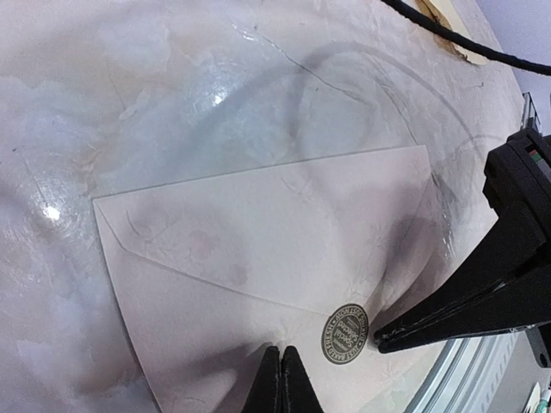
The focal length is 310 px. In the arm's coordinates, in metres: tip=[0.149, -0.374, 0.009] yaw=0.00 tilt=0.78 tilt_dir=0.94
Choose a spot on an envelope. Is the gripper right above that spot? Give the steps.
Envelope: pixel (230, 266)
Going straight down, the gripper lands at: (274, 354)
Error right in the picture ~ -0.016 m
Error up in the picture ~ 0.032 m
Picture right, in the arm's axes = (cos(yaw), sin(yaw)) = (cos(0.00), sin(0.00)) = (1.000, 0.000)
Picture up, in the arm's axes = (-sin(yaw), cos(yaw)) = (0.000, 1.000)
Move = error right * picture right + error up * picture up = -0.016 * (1.000, 0.000) + 0.032 * (0.000, 1.000) = (-0.016, 0.032) m
Target = tip + move = (0.149, -0.374) + (-0.016, 0.032) = (0.133, -0.342) m
Length of the move = sqrt((-0.016)**2 + 0.032**2) = 0.036 m
Lined up (within 0.02 m)? 0.036 >= 0.02, so no
